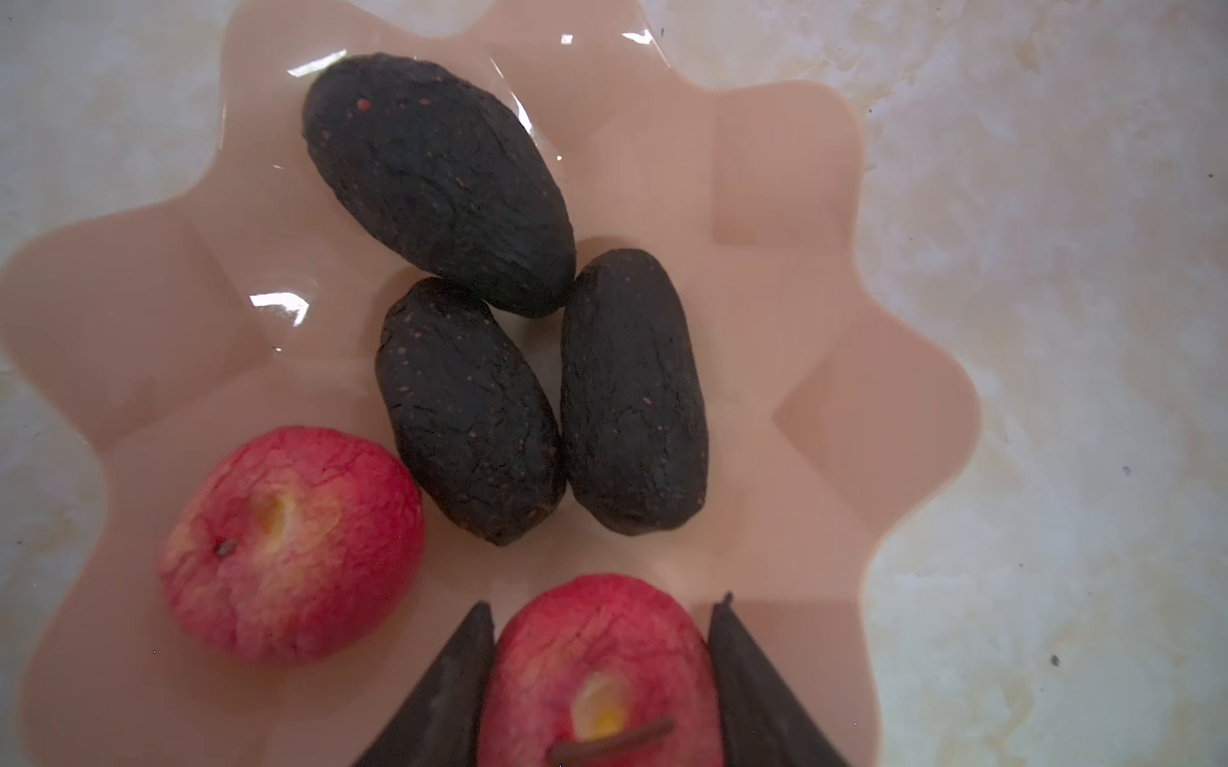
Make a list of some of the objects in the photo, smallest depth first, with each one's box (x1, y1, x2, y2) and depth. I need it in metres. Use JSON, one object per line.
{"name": "black avocado", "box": [302, 53, 576, 318], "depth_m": 0.117}
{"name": "pink scalloped plate", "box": [0, 0, 978, 767], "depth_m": 0.124}
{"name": "black avocado", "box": [375, 278, 566, 546], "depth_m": 0.125}
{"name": "black avocado", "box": [560, 249, 709, 535], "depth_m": 0.127}

